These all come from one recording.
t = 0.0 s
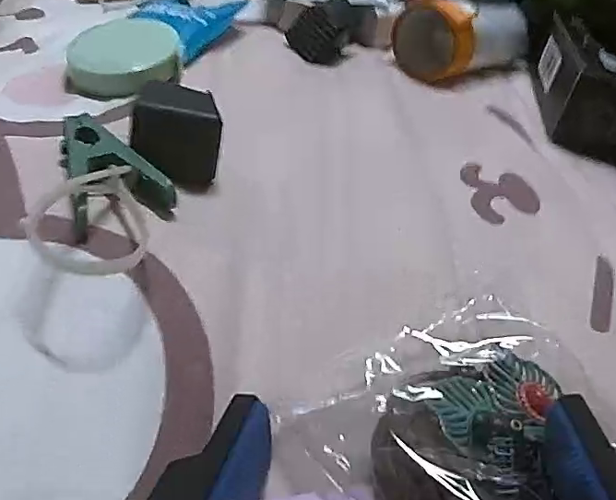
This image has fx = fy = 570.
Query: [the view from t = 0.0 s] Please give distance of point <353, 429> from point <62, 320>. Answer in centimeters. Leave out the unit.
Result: 7.2
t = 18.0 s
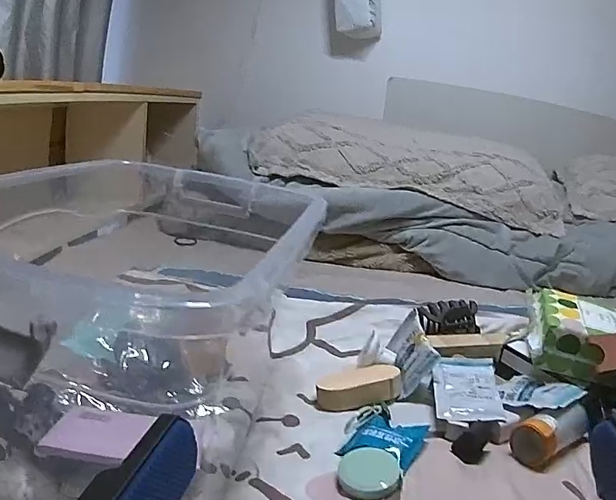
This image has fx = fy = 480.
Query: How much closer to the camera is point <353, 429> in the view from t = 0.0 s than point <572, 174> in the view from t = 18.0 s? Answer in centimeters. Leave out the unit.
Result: 93.6
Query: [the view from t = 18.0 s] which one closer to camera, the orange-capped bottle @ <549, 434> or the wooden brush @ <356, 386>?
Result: orange-capped bottle
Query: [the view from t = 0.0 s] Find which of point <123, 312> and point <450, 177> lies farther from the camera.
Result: point <450, 177>
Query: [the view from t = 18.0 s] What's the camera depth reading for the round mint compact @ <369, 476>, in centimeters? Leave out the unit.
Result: 33.1
